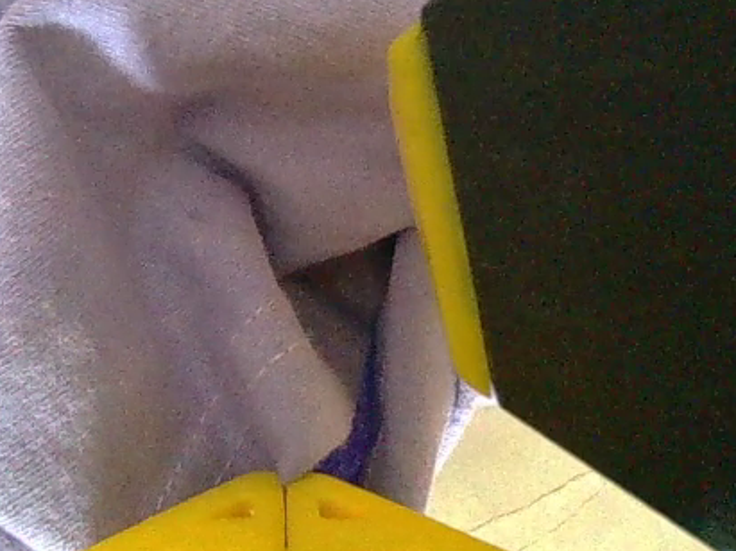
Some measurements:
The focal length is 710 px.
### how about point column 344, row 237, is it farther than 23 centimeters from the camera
Nope

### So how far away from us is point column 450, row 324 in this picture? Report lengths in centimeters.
It's about 7 centimeters away.

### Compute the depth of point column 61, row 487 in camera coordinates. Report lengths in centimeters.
I'd estimate 8 centimeters.

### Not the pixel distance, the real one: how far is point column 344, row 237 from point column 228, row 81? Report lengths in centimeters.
Close to 3 centimeters.

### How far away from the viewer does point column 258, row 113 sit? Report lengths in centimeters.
It's about 9 centimeters away.

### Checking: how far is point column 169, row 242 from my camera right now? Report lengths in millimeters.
91 millimeters or so.

